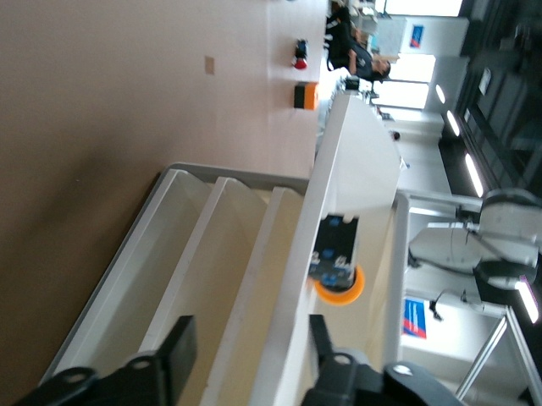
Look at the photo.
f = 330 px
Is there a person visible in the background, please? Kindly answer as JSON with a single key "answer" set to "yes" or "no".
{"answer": "yes"}

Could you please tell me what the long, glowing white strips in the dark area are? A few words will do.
Ceiling lights

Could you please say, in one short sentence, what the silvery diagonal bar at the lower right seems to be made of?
The bar seems to be made of metal.

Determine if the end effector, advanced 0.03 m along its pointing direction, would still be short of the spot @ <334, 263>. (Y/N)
Y

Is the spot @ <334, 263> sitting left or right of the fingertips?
right

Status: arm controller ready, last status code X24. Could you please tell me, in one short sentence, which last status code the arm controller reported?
The last status code reported was X24.

